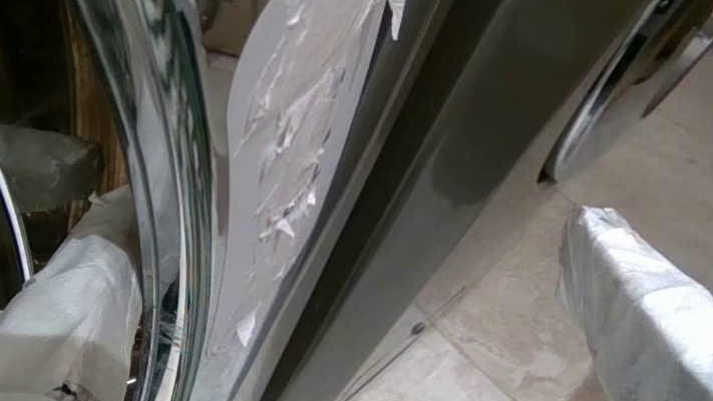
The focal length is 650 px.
I'd like the distance from the camera to the spot at (507,187). Answer in inches. No need to be exact. about 14in
depth of the spot at (542,360)
Answer in inches. No need to be exact. about 32in
The spot at (587,51) and the spot at (516,346): which of them is farther from the lens? the spot at (516,346)
How far is the spot at (665,242) from where the picture was taken, in inches? No need to be exact. about 39in
Distance of the spot at (520,174) from the lens, in inches? No need to be exact. about 14in
What's the camera's distance to the spot at (501,52), in inches? No need to be exact. about 10in
